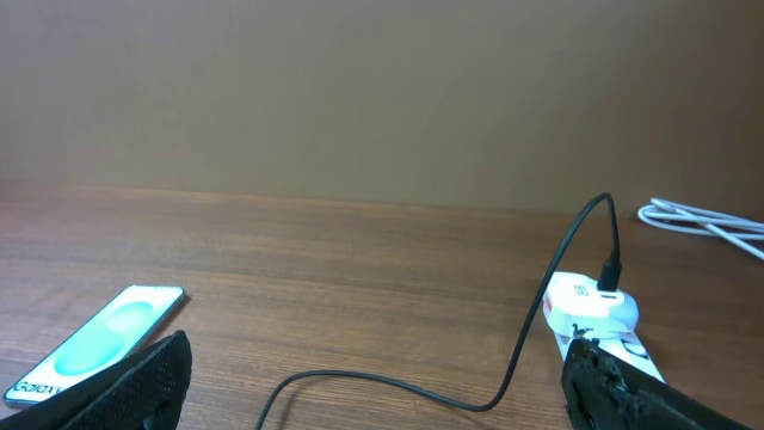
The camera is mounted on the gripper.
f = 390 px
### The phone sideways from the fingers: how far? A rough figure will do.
0.24 m left

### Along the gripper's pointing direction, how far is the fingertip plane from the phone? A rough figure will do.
0.20 m

